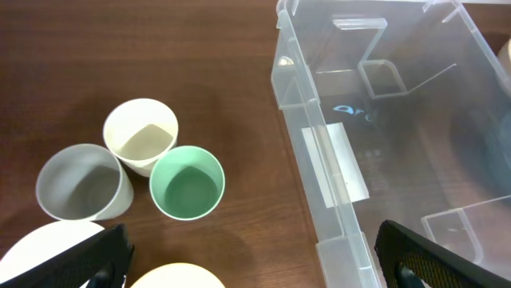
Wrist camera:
If a plan requires the white cup located at <140, 126> to be left of the gripper in the camera view, is that requirement met?
A) yes
B) no
A
After spinning the image a half circle, would the white cup located at <140, 126> lie left or right of centre?
A) left
B) right
B
A horizontal line sweeps down the photo from the top edge. Which of the white cup located at <140, 126> or the green cup located at <187, 180> does it touch first?
A) the green cup
B) the white cup
B
